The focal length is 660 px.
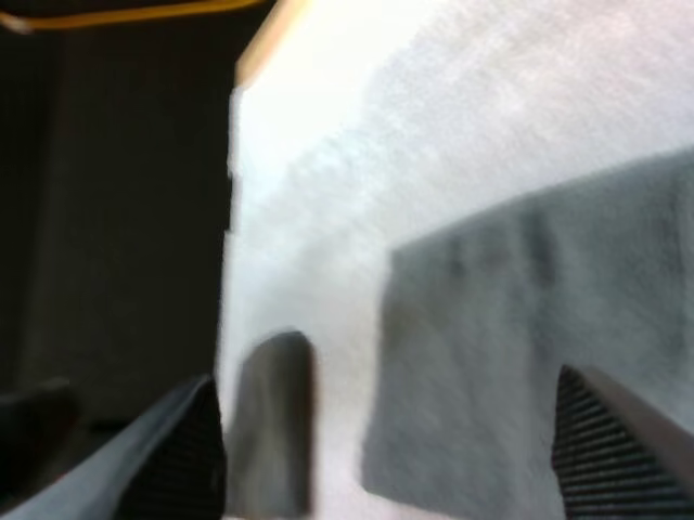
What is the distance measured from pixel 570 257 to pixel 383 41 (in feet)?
0.963

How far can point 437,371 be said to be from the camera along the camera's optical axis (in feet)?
1.213

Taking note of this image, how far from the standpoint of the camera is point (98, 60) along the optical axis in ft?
3.053

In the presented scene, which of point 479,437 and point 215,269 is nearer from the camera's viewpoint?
point 479,437

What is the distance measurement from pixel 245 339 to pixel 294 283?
0.372ft

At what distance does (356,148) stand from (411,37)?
0.099 meters

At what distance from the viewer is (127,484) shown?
0.250 ft

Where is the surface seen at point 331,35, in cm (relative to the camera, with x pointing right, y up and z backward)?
(-2.2, 21.9, -61.6)

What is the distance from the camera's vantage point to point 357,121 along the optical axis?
54.5 cm

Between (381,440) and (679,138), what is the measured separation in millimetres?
241

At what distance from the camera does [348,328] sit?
19.05 inches

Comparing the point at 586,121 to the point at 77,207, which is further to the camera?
the point at 77,207

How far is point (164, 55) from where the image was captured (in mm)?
961

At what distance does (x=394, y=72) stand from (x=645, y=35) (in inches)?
9.33

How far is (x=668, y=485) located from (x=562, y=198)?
0.251 metres

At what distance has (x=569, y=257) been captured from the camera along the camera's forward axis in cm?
30.0

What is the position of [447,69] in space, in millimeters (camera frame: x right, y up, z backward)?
(60, 131, -432)

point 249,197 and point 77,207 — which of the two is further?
point 77,207

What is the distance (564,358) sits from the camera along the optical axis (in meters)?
0.293

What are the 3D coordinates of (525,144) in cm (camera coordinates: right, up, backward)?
(9.0, 6.6, -34.9)

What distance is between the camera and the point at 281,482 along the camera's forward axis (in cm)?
47.8

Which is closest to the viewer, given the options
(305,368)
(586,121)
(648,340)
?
(648,340)

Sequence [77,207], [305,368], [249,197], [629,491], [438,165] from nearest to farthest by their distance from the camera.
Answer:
[629,491], [438,165], [305,368], [249,197], [77,207]
